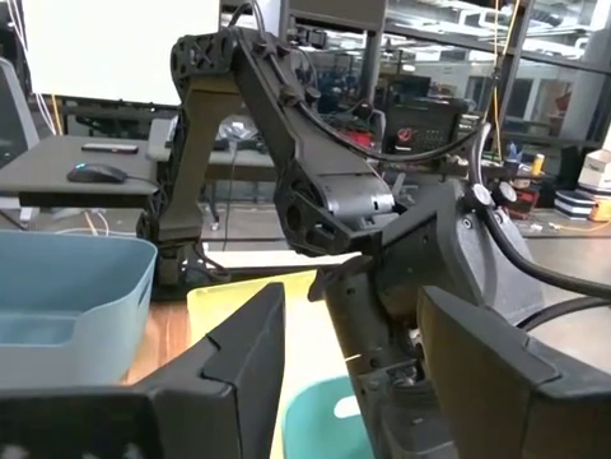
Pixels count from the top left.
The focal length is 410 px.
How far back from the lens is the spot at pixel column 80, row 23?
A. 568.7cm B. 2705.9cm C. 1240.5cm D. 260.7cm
D. 260.7cm
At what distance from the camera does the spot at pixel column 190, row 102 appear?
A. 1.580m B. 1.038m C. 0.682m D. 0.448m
D. 0.448m
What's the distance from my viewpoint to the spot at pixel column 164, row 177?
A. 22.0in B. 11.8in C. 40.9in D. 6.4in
A. 22.0in
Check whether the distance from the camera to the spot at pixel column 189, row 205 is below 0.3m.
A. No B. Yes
A. No
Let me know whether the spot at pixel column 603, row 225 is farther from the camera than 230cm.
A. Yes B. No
A. Yes
